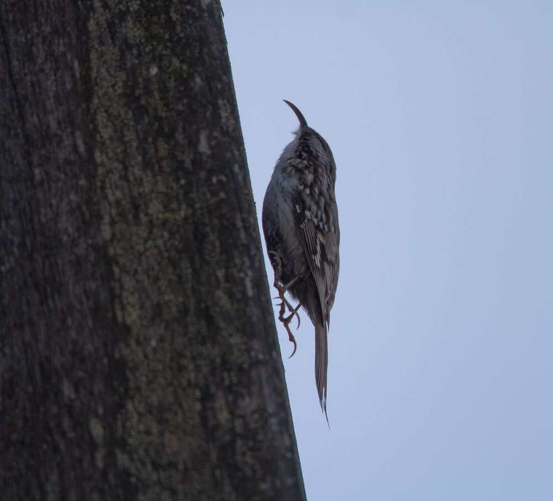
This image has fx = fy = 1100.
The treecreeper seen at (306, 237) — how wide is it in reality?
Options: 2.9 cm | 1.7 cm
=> 2.9 cm
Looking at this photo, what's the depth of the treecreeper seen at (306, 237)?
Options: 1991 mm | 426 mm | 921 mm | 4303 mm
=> 426 mm
